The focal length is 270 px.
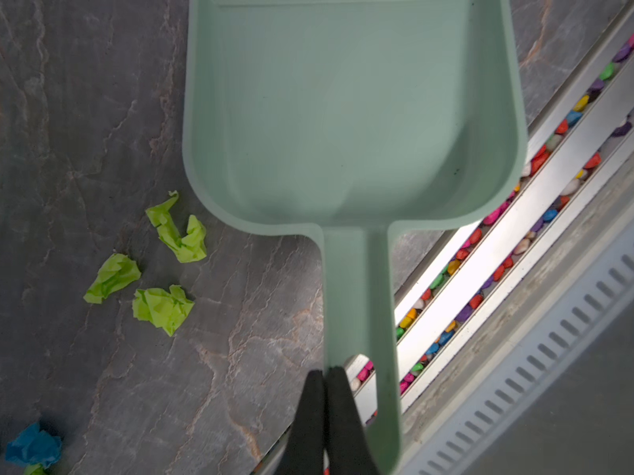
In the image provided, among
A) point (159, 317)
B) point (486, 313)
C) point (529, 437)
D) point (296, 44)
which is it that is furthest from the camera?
point (529, 437)

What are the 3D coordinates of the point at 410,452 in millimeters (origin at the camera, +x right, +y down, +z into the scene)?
(74, 158, 211)

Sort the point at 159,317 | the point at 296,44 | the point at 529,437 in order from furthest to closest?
the point at 529,437
the point at 159,317
the point at 296,44

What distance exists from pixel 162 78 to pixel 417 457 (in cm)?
30.5

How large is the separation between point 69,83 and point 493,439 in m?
0.37

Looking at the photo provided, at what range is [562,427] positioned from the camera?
0.21 metres

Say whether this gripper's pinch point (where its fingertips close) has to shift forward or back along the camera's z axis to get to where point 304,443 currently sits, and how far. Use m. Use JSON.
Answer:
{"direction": "back", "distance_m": 0.029}

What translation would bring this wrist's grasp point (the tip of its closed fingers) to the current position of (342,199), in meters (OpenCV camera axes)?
(0.013, -0.069, 0.048)

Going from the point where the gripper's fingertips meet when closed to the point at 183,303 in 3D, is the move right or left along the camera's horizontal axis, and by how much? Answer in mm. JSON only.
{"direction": "left", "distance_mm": 86}

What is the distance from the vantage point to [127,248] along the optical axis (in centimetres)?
17.4

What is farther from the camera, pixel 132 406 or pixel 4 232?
pixel 132 406

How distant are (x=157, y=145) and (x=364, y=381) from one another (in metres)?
0.21

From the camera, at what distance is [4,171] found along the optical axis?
163mm

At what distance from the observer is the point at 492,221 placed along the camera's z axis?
0.17 meters

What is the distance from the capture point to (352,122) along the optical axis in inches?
5.62

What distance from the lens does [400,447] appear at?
8.6cm

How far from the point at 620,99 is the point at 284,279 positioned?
230mm

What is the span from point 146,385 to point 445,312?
221 mm

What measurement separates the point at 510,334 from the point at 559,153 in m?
0.12

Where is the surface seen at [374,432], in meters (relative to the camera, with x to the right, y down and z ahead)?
(0.021, 0.065, 0.096)

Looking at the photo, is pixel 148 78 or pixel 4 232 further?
pixel 4 232

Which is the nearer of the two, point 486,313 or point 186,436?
point 486,313

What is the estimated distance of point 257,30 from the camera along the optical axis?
142 mm

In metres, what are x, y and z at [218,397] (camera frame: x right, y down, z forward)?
(-0.073, 0.111, 0.201)

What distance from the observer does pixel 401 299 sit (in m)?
0.18

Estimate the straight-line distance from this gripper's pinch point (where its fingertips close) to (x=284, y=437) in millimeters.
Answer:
155

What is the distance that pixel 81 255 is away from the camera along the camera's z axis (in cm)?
17.5
